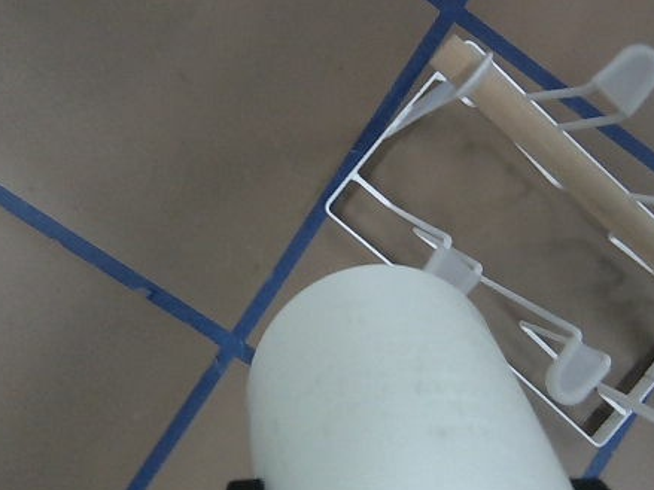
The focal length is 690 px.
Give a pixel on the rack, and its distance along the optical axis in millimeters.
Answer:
(376, 188), 412 millimeters

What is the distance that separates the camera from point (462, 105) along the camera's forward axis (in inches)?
16.21

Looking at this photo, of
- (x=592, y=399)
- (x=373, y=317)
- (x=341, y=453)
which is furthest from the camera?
(x=592, y=399)

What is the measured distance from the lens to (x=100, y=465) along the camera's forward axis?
0.412 metres

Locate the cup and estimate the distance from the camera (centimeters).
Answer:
[420,441], 12.5 centimeters

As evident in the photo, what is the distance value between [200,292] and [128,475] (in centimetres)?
11.7

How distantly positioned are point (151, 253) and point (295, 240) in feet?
0.275

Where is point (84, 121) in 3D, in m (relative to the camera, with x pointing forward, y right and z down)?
(0.402, -0.137, -0.070)

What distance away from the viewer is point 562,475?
0.132 m

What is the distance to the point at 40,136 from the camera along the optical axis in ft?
1.316

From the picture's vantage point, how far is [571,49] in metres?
0.415

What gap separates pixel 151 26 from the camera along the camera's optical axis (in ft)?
1.317

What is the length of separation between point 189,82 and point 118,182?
0.070 metres

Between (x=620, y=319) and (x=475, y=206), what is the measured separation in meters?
0.117

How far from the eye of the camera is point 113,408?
0.411 metres

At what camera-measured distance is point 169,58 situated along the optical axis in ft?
1.321

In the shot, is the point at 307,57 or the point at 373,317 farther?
the point at 307,57

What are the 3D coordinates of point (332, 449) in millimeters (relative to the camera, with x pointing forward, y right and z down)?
(130, 1, 39)
